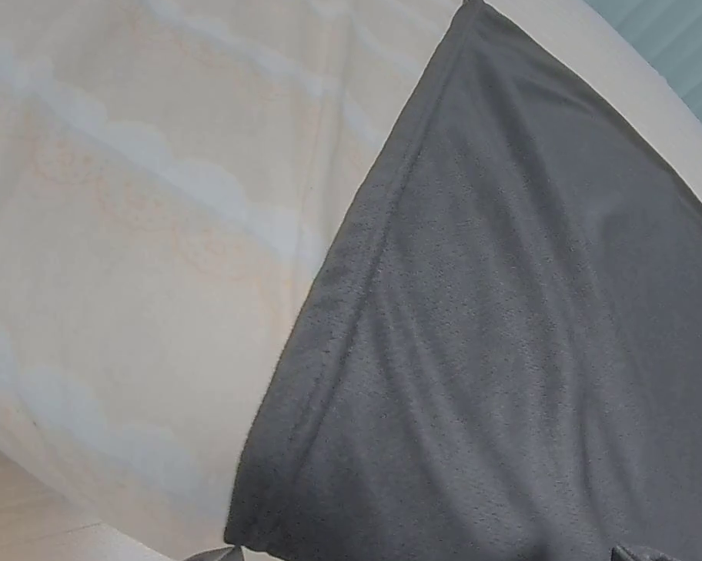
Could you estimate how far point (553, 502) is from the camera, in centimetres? ~10.8 centimetres
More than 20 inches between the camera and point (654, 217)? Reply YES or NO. NO
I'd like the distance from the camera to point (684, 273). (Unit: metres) ~0.247 metres
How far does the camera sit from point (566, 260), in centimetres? ~17.6 centimetres
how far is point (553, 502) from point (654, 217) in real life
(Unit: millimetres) ~272 millimetres
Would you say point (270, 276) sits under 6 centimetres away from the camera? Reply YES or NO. NO
